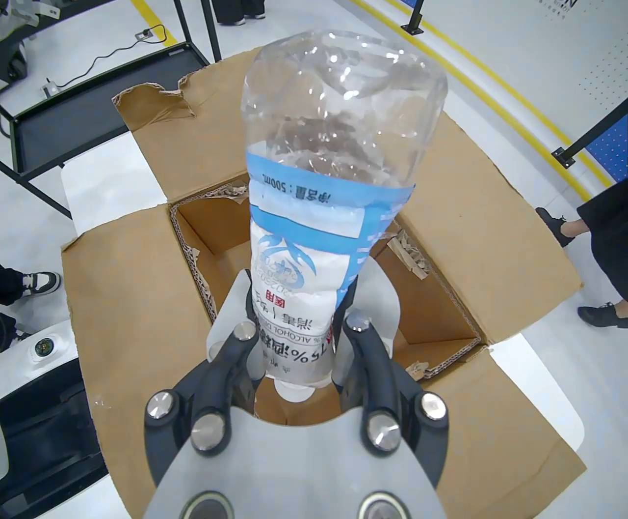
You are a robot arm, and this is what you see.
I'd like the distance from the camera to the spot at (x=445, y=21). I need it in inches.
63.6 in
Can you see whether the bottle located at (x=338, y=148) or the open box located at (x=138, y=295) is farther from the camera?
the open box
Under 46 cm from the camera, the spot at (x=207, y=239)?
yes
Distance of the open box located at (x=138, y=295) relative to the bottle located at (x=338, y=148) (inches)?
9.9 in
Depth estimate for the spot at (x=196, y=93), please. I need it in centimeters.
26.6 cm
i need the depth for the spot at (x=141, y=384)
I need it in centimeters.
19.9 cm
